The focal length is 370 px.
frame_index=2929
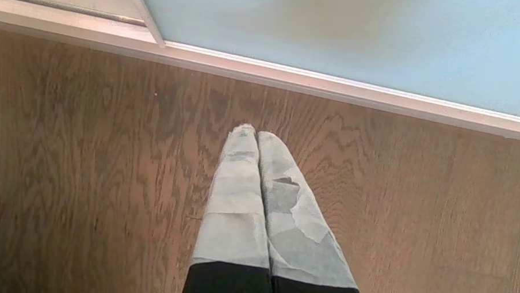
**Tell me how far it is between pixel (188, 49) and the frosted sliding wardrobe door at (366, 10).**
~23.2 cm

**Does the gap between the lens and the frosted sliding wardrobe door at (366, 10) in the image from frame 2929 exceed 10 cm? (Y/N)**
Y

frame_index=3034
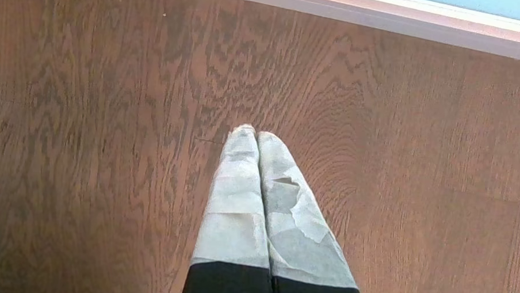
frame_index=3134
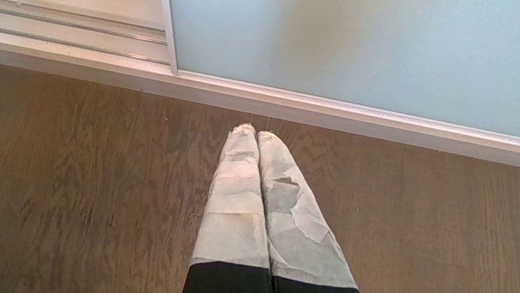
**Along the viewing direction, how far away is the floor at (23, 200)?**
~59.5 cm

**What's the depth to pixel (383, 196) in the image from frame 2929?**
~56.7 cm

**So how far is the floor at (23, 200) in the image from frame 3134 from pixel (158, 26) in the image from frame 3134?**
~39.0 cm

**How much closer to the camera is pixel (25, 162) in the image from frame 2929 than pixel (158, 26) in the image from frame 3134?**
16.1 cm

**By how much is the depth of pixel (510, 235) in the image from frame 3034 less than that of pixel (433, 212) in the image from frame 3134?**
10.0 cm

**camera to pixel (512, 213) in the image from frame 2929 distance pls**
~59.1 cm

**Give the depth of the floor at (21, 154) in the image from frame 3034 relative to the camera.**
~50.8 cm

